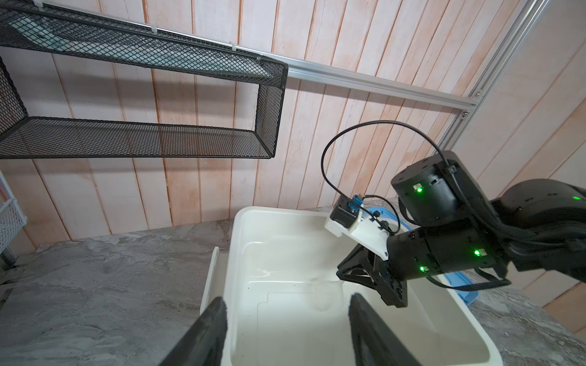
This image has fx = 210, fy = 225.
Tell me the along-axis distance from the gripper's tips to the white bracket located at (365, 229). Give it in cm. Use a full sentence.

The approach depth from the fingertips to the white bracket located at (365, 229) is about 16.4 centimeters.

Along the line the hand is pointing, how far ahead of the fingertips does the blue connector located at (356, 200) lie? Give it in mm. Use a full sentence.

Counting only the direction the gripper points, the blue connector located at (356, 200) is ahead of the jaw tips by 177 millimeters.

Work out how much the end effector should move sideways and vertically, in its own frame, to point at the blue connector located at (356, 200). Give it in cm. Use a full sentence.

To center the blue connector located at (356, 200) on the tool axis, the gripper moves 9.7 centimeters right and 5.0 centimeters down.

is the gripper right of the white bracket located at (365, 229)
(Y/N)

N

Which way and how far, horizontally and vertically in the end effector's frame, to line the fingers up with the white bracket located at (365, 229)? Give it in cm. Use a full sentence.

The in-plane displacement from the gripper axis to the white bracket located at (365, 229) amounts to 11.0 centimeters right and 8.5 centimeters down.

